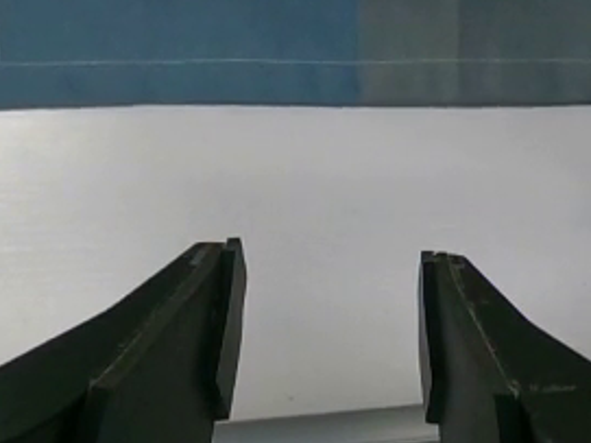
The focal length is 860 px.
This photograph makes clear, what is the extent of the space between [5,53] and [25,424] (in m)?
0.343

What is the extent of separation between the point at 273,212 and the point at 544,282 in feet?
0.510

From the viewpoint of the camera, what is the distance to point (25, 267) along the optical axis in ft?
1.337

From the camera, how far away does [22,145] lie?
0.398 metres

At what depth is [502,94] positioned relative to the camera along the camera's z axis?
437 millimetres

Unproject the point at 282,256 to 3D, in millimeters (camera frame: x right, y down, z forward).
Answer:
(-6, 17, 431)

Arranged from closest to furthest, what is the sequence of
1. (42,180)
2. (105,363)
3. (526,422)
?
(526,422) → (105,363) → (42,180)

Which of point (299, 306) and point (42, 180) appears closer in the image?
point (42, 180)

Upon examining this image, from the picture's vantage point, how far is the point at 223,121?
0.414m

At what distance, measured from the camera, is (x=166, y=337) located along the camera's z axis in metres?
0.110

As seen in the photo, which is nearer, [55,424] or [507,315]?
[55,424]

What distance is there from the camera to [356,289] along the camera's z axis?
441mm

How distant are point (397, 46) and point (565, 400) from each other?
14.13 inches

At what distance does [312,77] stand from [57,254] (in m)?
0.146

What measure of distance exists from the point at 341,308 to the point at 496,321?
0.337m

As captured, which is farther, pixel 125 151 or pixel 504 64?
pixel 504 64

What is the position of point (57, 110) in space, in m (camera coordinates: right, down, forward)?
(-0.108, -0.051, 0.398)

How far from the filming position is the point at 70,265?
41.1 cm

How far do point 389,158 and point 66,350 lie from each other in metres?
0.345

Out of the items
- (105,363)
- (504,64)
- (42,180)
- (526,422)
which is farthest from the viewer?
(504,64)

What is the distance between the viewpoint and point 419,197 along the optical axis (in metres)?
0.440

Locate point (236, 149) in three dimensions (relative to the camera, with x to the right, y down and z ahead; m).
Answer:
(-0.028, -0.035, 0.418)

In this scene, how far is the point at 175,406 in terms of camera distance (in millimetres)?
115
